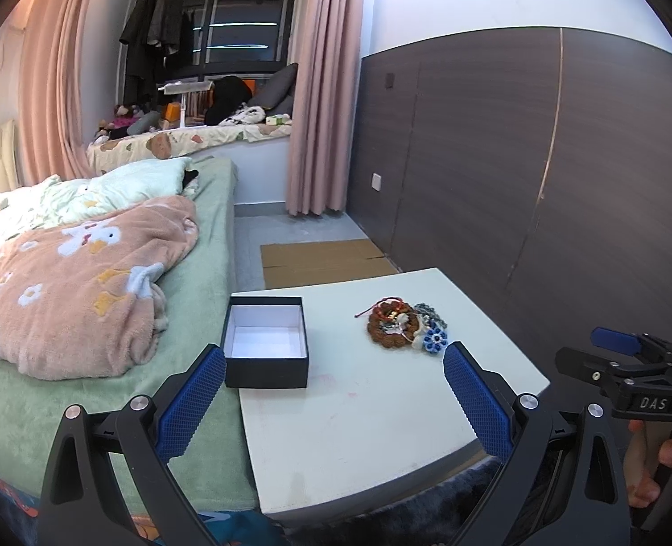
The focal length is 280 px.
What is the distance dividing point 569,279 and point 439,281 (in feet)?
1.39

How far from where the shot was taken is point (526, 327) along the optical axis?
71.4 cm

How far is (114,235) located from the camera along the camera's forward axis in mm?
441

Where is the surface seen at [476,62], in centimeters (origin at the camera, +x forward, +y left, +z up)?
(70.1, -53.4, 79.2)

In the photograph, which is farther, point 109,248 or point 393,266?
point 393,266

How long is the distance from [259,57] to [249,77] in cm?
25.6

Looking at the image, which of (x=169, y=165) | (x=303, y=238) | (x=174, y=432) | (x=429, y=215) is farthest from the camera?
(x=303, y=238)

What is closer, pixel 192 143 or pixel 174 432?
pixel 174 432

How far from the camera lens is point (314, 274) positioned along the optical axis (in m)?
1.38

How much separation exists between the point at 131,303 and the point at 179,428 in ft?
1.22

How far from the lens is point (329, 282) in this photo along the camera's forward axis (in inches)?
52.56

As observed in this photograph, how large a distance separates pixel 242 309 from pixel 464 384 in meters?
0.35

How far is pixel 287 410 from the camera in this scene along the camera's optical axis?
0.30 meters

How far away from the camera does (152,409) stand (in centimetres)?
6.1

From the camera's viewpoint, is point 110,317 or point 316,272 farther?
point 316,272

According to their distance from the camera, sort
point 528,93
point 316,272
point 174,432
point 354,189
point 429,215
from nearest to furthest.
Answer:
1. point 174,432
2. point 528,93
3. point 429,215
4. point 316,272
5. point 354,189

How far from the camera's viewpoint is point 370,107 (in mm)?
1520

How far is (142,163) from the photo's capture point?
2.792ft

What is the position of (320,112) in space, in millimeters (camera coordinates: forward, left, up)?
(1540, 98, 1021)

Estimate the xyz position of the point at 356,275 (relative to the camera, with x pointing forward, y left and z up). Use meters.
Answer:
(1.406, -0.103, -0.011)

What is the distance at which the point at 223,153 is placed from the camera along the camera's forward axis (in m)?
1.61

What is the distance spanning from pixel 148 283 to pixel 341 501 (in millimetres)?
430

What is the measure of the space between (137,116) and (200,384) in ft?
9.46
